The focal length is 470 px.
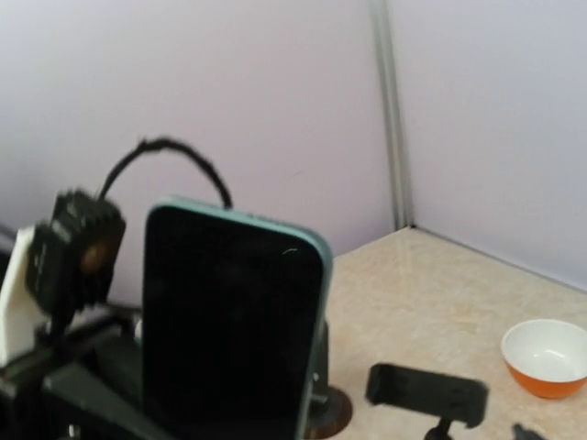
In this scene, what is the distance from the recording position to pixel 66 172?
2.216 ft

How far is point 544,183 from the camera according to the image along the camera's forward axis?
2.332 ft

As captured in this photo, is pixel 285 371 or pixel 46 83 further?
pixel 46 83

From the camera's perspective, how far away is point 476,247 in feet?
2.920

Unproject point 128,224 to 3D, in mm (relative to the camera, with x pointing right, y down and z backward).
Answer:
(-263, 6, -746)

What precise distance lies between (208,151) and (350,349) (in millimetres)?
400

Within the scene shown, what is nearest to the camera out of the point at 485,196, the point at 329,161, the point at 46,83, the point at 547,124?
the point at 46,83

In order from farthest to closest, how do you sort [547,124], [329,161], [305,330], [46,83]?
[329,161]
[547,124]
[46,83]
[305,330]

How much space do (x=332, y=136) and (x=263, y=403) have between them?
0.786m

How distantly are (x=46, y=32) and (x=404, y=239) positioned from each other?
0.754 metres

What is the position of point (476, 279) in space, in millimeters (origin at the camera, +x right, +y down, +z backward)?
(322, 101, -767)

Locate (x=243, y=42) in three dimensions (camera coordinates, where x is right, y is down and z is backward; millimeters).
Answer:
(-78, -304, -768)

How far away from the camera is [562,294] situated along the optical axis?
674mm

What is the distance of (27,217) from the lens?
65.9cm

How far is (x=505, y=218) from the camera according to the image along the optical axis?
0.805 m

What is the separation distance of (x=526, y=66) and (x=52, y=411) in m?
0.754

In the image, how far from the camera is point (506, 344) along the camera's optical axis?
528mm

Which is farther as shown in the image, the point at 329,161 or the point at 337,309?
the point at 329,161

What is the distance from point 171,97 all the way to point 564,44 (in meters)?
0.609

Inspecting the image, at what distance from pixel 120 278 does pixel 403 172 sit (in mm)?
615

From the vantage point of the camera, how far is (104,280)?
0.204 meters

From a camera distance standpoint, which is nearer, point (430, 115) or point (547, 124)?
point (547, 124)

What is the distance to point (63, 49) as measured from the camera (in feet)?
2.060
